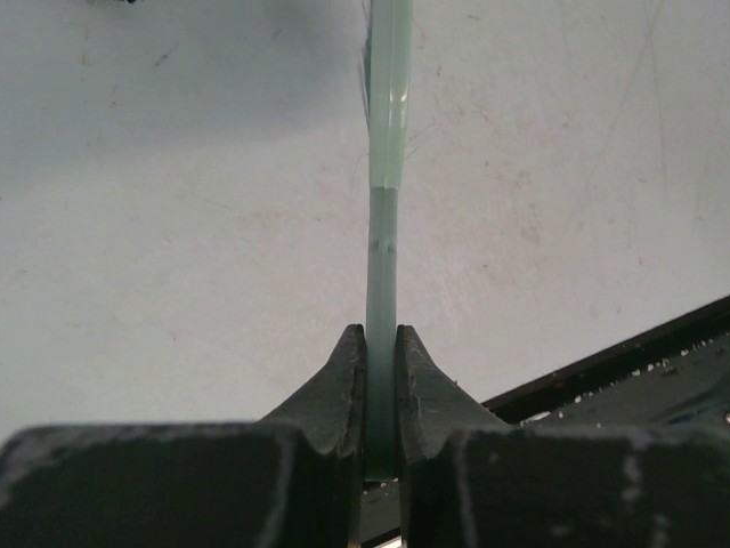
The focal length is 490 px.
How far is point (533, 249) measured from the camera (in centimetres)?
32.6

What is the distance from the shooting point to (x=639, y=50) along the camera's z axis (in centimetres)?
31.2

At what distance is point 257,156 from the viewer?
27.4 cm

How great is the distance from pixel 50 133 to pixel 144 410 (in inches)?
6.15

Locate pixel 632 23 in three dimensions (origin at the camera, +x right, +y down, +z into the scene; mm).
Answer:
(174, -163, 307)

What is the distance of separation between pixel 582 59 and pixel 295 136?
189 mm

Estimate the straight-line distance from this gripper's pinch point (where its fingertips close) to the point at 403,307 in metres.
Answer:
0.164

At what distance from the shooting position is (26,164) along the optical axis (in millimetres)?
250

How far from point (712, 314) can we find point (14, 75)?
49.3 cm

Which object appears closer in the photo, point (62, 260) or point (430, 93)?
point (62, 260)

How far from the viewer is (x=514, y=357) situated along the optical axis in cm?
34.1

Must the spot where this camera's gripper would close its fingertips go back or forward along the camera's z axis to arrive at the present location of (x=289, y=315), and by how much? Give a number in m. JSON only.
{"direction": "forward", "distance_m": 0.148}

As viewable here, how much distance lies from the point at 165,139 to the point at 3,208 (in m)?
0.085

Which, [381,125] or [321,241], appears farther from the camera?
[321,241]

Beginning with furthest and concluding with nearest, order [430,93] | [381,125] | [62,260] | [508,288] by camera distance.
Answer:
1. [508,288]
2. [430,93]
3. [62,260]
4. [381,125]

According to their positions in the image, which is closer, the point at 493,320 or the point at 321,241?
the point at 321,241

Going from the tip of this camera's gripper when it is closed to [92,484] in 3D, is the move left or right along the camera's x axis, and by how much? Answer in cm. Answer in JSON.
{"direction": "left", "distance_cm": 2.5}

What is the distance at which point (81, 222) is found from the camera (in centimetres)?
26.1

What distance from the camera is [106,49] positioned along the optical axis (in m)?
0.247

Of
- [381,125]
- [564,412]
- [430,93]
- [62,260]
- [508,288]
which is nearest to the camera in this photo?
[381,125]

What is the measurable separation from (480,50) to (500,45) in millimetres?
13

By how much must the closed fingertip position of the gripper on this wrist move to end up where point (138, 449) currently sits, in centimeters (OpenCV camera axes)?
(-2.3, -0.6, -11.4)

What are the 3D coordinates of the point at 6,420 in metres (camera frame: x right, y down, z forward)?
(-0.193, 0.079, 0.273)

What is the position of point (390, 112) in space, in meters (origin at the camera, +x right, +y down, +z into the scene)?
(0.008, -0.046, 0.140)

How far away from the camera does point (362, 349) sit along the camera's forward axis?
0.115m

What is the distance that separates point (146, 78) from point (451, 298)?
213 millimetres

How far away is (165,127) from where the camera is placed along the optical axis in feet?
0.854
